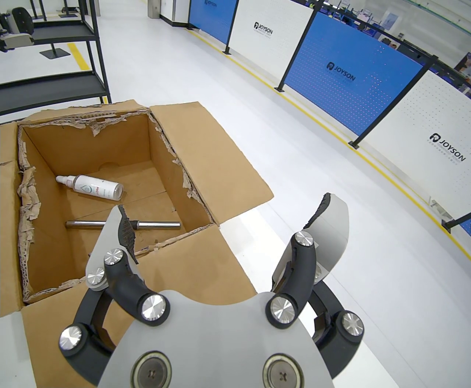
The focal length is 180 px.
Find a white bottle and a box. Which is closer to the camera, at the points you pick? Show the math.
White bottle: pixel (82, 183), depth ≈ 39.3 cm
Box: pixel (179, 167), depth ≈ 32.2 cm
Comparison: 32.2 < 39.3
Closer to the camera: box
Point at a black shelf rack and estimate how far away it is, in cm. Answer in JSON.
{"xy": [30, 93], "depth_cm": 104.4}
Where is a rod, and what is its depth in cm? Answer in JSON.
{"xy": [138, 225], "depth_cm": 39.3}
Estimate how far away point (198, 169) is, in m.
0.305
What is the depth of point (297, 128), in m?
2.105
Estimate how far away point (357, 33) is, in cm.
173.1
